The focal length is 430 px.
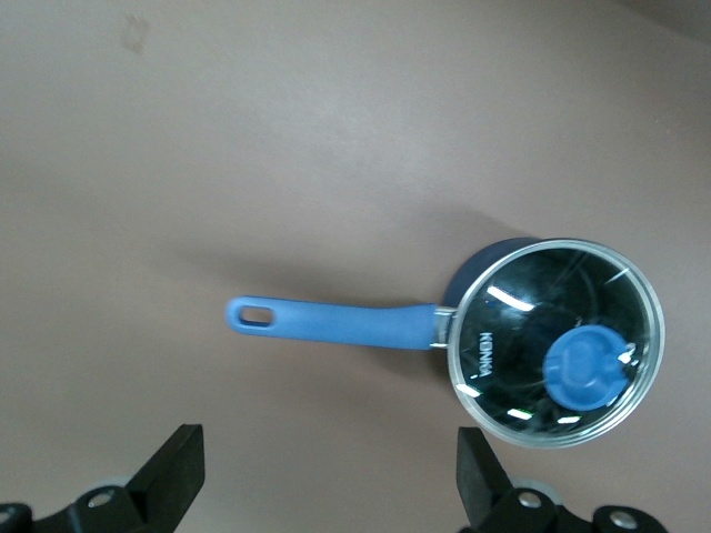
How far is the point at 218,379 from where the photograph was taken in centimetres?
43.1

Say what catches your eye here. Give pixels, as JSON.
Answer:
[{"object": "glass lid", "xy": [554, 341]}]

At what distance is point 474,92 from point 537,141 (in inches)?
2.88

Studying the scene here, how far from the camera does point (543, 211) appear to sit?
406mm

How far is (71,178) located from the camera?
400 mm

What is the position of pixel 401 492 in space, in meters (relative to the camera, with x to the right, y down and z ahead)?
(0.045, 0.233, 0.450)

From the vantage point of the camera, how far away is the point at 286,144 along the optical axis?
396mm

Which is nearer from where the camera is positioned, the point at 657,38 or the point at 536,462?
the point at 657,38

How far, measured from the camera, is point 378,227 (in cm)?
40.8

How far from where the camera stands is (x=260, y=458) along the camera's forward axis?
44.4 centimetres

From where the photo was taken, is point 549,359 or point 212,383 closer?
point 549,359

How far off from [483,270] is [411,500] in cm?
27.3

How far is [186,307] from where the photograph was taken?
419 mm

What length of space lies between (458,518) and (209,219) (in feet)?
1.316

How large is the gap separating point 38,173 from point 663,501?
0.709 meters

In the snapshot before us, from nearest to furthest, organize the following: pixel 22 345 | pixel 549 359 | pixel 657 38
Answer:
pixel 549 359 → pixel 657 38 → pixel 22 345

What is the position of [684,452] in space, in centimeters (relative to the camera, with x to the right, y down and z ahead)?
(33.8, 18.8, 44.4)

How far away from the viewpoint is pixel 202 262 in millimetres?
413
